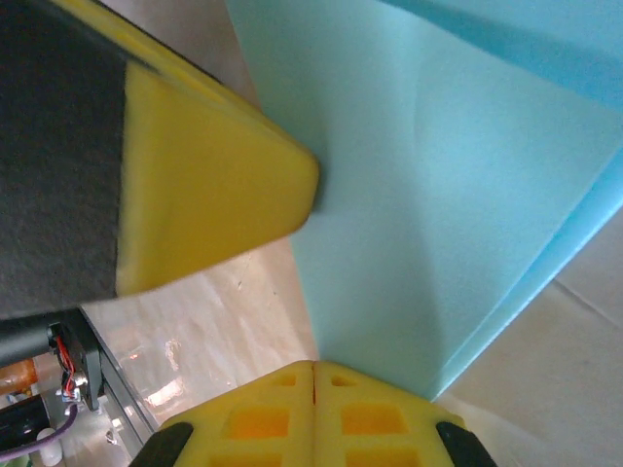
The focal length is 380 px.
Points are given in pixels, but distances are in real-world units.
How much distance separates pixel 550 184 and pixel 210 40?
3.48 inches

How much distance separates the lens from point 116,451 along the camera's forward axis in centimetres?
28.7

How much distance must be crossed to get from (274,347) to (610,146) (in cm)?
8.9

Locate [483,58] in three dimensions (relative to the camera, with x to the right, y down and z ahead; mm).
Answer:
(24, -25, 53)

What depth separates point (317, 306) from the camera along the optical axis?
0.297ft

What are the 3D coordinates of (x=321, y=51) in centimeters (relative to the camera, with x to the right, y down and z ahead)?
(0.2, -3.6, 7.3)

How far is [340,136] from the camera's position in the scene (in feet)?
0.244

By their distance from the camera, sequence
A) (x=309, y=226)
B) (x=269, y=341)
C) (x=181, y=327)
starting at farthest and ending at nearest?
(x=181, y=327), (x=269, y=341), (x=309, y=226)

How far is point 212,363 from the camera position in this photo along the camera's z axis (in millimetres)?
140

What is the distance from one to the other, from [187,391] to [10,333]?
22.5 cm

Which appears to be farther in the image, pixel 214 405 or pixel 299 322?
pixel 299 322

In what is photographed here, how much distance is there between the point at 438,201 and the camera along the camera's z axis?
6.2 centimetres

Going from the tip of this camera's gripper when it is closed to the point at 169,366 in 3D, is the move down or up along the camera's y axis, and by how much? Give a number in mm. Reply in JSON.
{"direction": "down", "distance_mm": 23}

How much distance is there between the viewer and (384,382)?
80 millimetres

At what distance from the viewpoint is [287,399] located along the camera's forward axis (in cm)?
7.2

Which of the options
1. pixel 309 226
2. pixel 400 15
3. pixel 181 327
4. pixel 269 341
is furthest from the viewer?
pixel 181 327

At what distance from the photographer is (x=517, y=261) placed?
5.6cm

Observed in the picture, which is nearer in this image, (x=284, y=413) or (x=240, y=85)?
(x=284, y=413)

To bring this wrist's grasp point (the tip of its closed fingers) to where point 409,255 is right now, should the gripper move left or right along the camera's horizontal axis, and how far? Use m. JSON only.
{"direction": "right", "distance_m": 0.017}

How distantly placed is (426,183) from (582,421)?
1.63 inches

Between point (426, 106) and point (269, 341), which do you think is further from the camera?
point (269, 341)

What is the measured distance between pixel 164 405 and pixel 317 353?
0.443 feet

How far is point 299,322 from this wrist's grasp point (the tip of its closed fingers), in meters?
0.015

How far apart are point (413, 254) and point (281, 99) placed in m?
0.044

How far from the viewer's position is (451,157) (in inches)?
2.32

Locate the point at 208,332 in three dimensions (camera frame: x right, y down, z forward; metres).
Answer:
(-0.037, 0.034, 0.137)

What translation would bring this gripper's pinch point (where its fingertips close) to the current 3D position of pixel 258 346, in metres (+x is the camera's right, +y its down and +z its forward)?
(-0.016, -0.003, 0.021)
